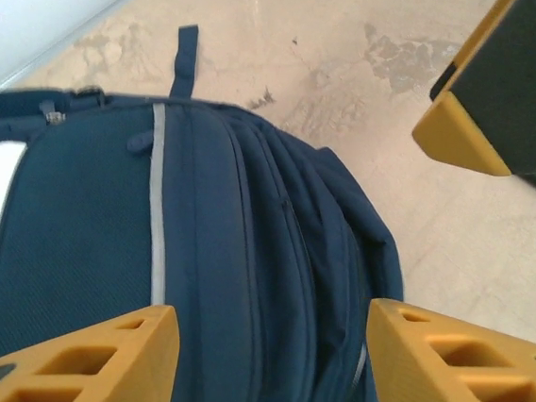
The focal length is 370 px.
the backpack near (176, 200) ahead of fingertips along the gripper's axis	13.7 centimeters
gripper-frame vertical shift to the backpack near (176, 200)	4.0 centimeters down
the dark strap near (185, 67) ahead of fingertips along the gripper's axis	35.9 centimeters
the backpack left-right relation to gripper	left
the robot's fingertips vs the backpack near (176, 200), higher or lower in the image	lower
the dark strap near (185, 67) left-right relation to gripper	left
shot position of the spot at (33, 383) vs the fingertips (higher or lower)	lower
